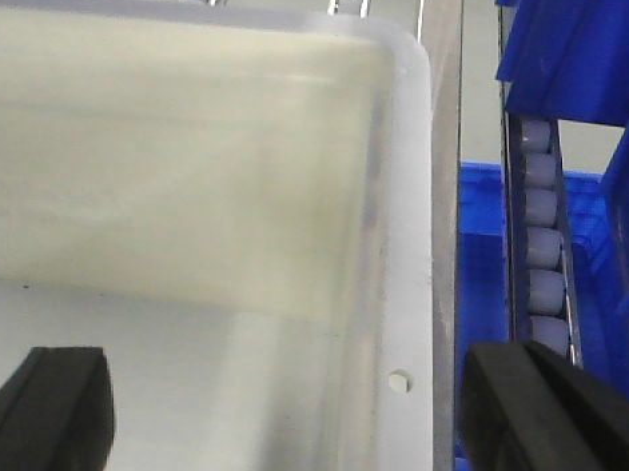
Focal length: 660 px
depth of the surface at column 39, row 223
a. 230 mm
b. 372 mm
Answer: b
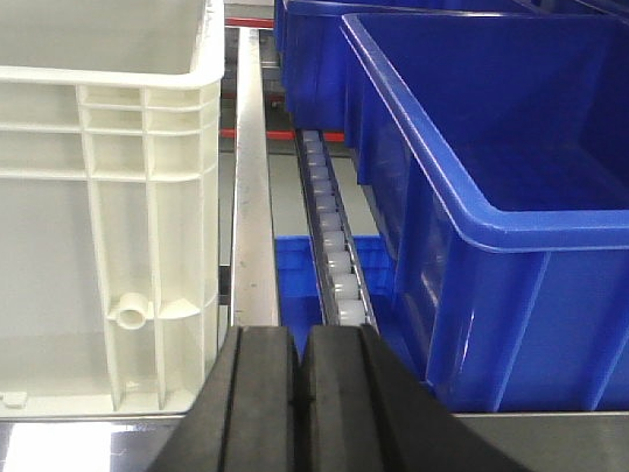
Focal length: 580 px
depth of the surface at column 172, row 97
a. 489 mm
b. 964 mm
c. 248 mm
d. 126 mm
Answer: c
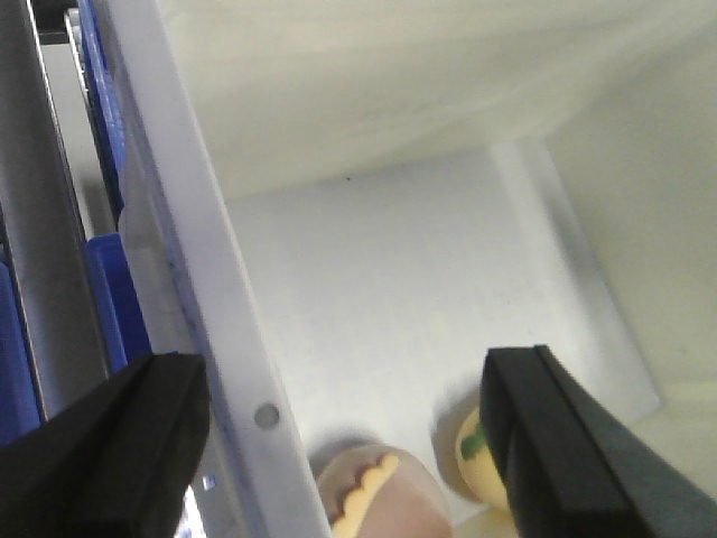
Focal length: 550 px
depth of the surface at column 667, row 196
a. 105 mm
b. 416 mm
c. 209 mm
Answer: b
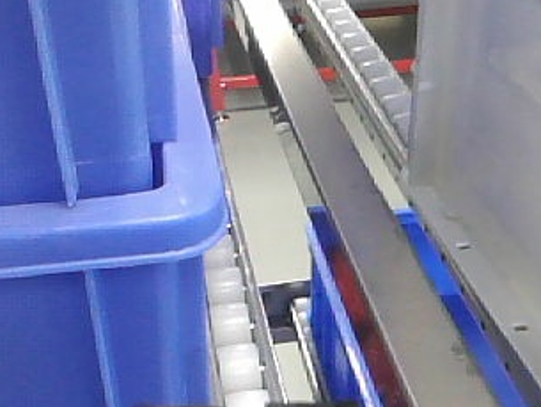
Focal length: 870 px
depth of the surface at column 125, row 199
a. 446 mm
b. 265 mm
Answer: b
